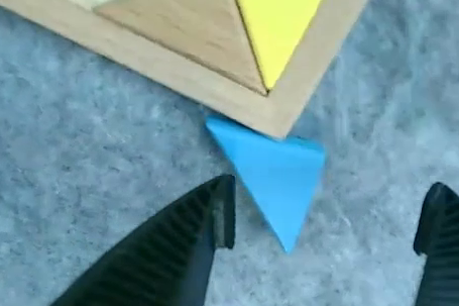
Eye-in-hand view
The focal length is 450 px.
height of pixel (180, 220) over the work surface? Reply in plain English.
Its height is 32mm.
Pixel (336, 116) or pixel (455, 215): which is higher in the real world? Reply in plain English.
It's pixel (455, 215).
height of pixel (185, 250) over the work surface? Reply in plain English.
Its height is 41mm.
